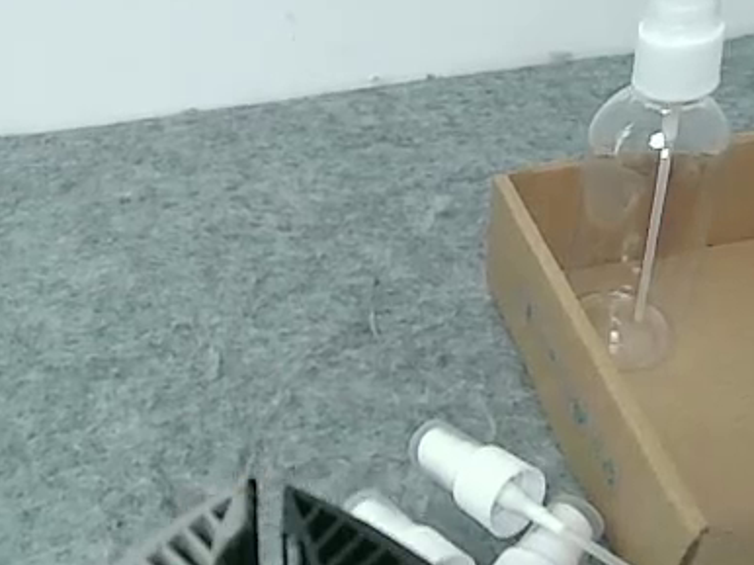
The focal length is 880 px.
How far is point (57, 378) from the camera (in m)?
0.325
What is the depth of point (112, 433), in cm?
30.7
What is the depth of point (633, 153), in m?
0.262
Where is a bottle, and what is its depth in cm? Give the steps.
Pixel: (659, 137)
Edge pixels: (588, 132), (718, 161)
Apparent size = √((718 - 588)² + (161 - 132)²) = 133 px
Actual size ≈ 4.0 cm
Depth = focal length × actual size / apparent size = 880 × 4.0 / 133 = 26.5 cm
